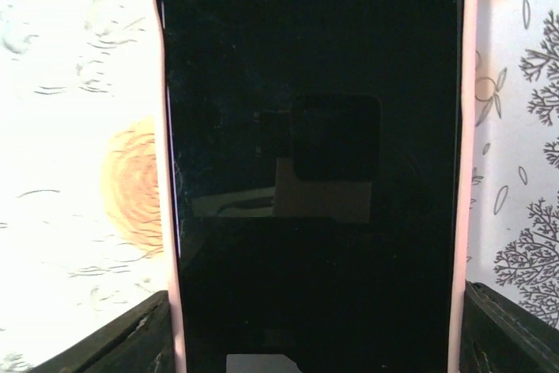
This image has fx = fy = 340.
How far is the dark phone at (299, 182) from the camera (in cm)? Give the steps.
Real size ≈ 7.0 cm
Edges: (183, 182), (455, 182)
Size in the image = 455 - 183 = 272 px
Depth = focal length × real size / size in the image = 340 × 7.0 / 272 = 8.8 cm
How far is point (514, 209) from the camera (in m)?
0.102
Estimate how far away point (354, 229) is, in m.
0.089
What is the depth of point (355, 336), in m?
0.093
